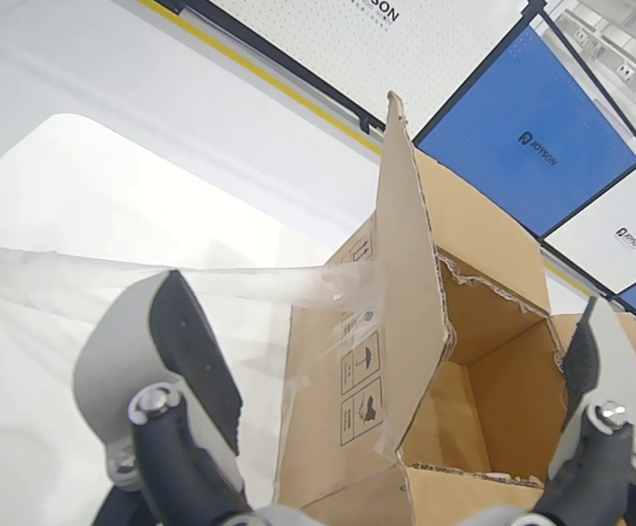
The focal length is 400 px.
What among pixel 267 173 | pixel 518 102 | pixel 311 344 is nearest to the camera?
pixel 311 344

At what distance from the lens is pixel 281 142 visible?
1925 millimetres

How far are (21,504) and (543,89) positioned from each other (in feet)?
9.116

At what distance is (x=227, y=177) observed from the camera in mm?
1571

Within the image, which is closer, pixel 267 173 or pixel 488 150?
pixel 267 173

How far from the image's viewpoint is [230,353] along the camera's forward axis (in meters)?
0.400

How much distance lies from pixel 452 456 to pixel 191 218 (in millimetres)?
417

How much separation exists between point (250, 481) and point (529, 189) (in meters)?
2.990

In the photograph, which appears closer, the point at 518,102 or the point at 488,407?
the point at 488,407

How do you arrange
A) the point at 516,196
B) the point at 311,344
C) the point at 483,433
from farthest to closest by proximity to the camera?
the point at 516,196, the point at 483,433, the point at 311,344

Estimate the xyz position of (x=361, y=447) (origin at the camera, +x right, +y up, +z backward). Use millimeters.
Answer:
(27, -119, -249)

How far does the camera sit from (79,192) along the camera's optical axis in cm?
42.7

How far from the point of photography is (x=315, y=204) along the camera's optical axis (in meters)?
1.766

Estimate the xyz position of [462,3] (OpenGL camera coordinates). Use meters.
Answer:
(0.730, 1.342, -1.983)

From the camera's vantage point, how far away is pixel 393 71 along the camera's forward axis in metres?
2.260

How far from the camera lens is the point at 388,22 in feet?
6.837

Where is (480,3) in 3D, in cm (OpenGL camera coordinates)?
(82.7, 134.9, -197.4)

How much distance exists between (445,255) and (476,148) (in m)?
2.443

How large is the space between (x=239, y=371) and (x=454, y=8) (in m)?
2.285

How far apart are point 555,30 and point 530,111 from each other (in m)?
0.467

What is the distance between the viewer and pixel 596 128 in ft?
7.754

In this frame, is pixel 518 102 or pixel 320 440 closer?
pixel 320 440

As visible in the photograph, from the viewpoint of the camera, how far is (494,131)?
2.461m
